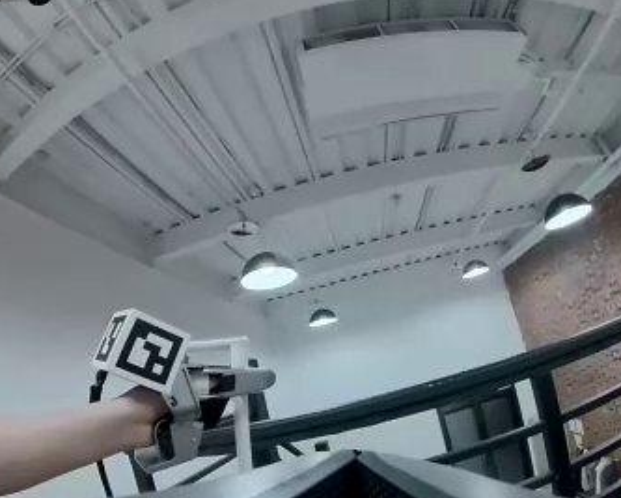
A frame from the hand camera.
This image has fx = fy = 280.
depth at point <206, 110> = 210 cm
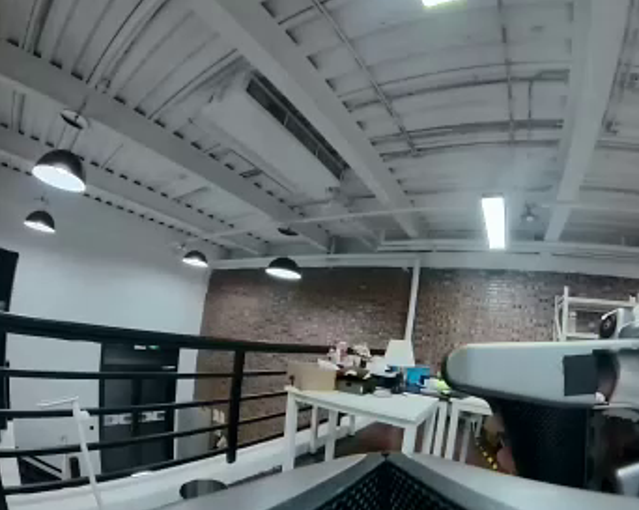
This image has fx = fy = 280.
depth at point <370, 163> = 287 cm
